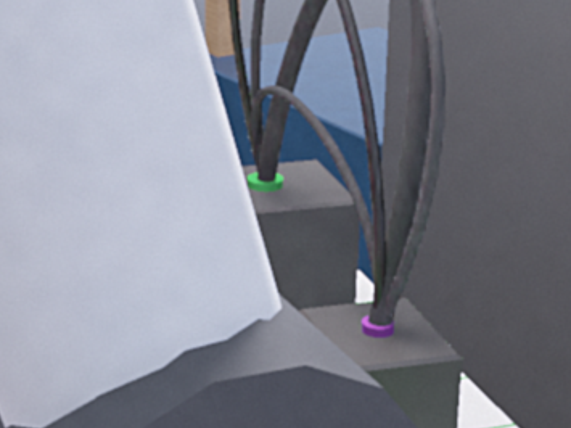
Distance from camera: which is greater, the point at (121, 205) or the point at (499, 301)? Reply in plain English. That's the point at (499, 301).
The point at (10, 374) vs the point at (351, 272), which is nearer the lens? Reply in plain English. It looks like the point at (10, 374) is nearer.
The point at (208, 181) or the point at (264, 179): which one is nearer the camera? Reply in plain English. Closer: the point at (208, 181)
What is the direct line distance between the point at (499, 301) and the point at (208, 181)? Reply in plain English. Close to 0.983 m.
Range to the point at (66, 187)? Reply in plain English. Looks like 0.302 m.
